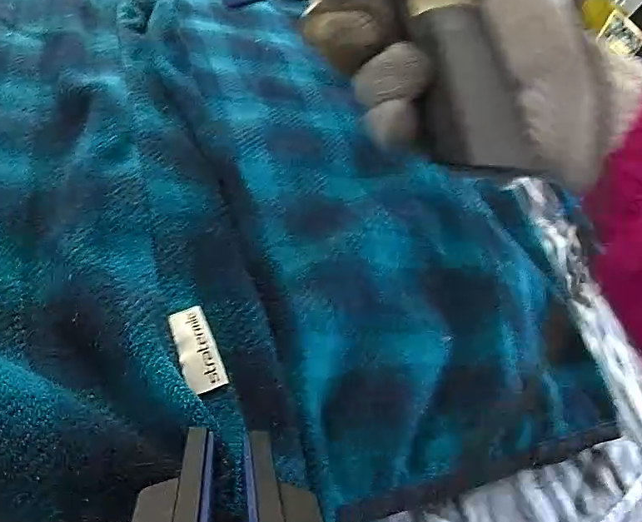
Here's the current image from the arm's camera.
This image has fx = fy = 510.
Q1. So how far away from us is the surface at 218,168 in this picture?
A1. 9.2 inches.

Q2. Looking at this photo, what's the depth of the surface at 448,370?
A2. 9.3 inches.

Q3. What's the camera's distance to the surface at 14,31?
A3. 8.9 inches.

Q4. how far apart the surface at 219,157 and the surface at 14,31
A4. 5.5 inches.

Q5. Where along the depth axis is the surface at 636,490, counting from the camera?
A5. 10.9 inches.

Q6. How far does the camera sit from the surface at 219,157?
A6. 9.4 inches.

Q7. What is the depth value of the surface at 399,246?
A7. 10.5 inches.

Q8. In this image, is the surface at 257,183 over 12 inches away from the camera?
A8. No.

